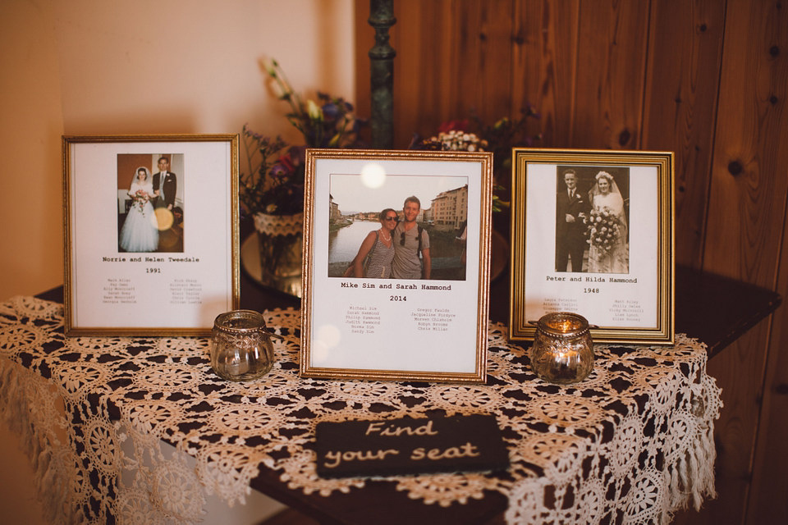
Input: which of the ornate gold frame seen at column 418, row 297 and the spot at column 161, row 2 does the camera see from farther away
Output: The farther one is the spot at column 161, row 2.
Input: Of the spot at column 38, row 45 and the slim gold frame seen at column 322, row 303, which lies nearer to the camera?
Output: The nearer one is the slim gold frame seen at column 322, row 303.
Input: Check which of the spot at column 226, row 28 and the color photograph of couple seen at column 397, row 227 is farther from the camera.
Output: The spot at column 226, row 28.
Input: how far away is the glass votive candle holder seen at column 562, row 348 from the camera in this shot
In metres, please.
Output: Around 1.15 m.
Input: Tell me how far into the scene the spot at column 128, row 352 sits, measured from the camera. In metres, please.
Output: 1.24 m, roughly.
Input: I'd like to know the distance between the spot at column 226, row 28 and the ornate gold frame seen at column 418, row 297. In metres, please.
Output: I'd say 0.64 m.
